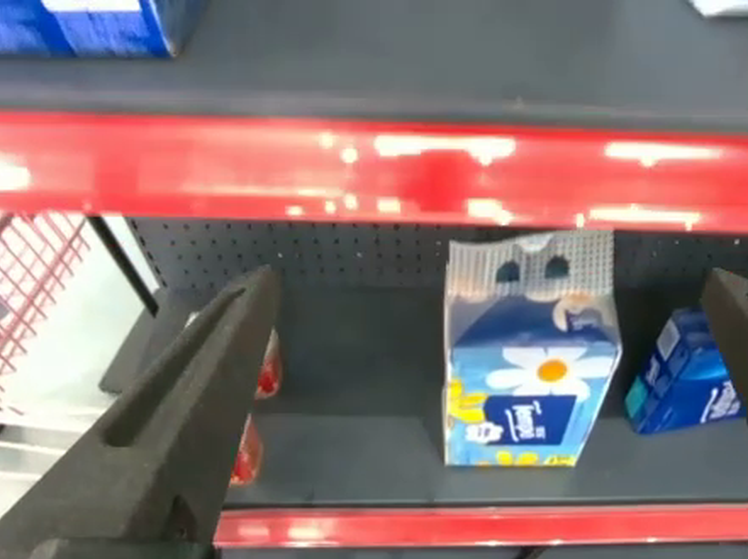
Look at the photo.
Q: I'm about to grab the blue-and-white tissue pack at x=533, y=339. How wide is it? Round it.
A: 14 cm
Q: Tell me which of the blue-and-white tissue pack at x=533, y=339 and the blue box at x=682, y=395 is more distant from the lens.
A: the blue box
Q: The blue box at x=682, y=395 and the blue-and-white tissue pack at x=533, y=339: distance? Round it.
A: 21 cm
